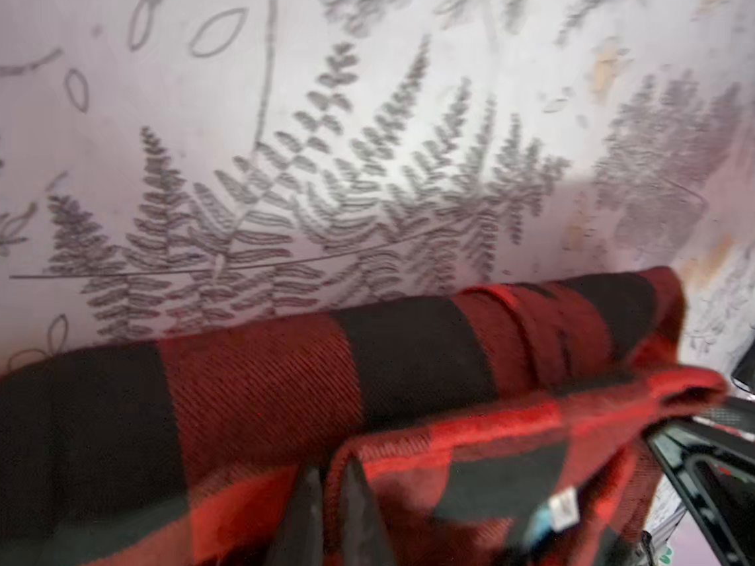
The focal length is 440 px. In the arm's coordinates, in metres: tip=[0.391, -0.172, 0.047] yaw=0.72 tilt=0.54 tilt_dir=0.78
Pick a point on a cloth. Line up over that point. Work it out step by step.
Cloth: at (92, 478)
Spot straight below the gripper: (332, 478)
Error right in the picture ≈ -0.042 m
Error up in the picture ≈ 0.009 m
Picture right, in the arm's axes = (cos(yaw), sin(yaw)) = (cos(0.72), sin(0.72)) = (0.752, 0.659)
Picture up, in the arm's axes = (-sin(yaw), cos(yaw)) = (-0.659, 0.752)
Move = error right * picture right + error up * picture up = -0.042 * (0.752, 0.659) + 0.009 * (-0.659, 0.752) = (-0.038, -0.021) m
New position = tip + move = (0.391, -0.172) + (-0.038, -0.021) = (0.353, -0.193) m
Length of the move = sqrt((-0.038)^2 + (-0.021)^2) = 0.043 m
Lined up to begin with (within 0.02 m)? 0.043 >= 0.02, so no
